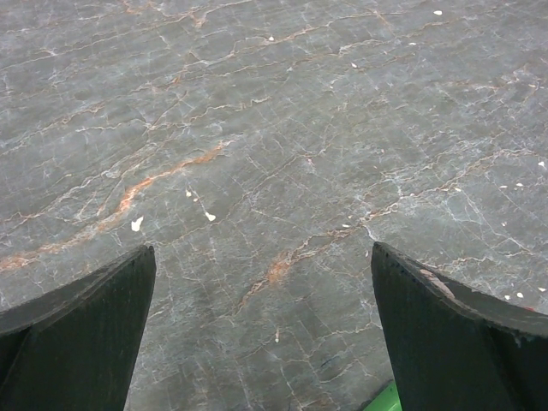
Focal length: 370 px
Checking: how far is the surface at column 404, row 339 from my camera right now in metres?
around 0.114 m
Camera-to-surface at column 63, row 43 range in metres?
around 0.338 m
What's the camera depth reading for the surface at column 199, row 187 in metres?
around 0.250 m
